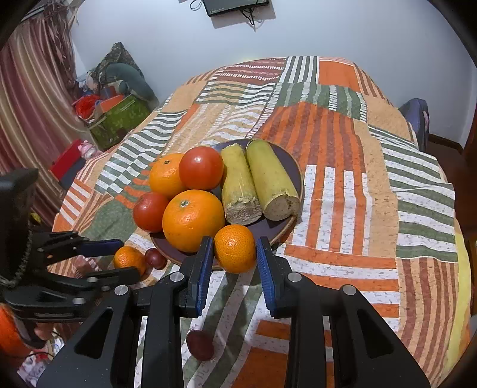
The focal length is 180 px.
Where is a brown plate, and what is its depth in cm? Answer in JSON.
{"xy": [272, 229], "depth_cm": 16.6}
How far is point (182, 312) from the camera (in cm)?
6.5
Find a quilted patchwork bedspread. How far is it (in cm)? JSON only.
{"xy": [376, 225], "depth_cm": 13.9}
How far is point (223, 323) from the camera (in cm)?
12.1
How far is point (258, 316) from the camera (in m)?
0.12
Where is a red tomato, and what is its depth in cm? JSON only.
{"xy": [201, 167], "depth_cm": 17.5}
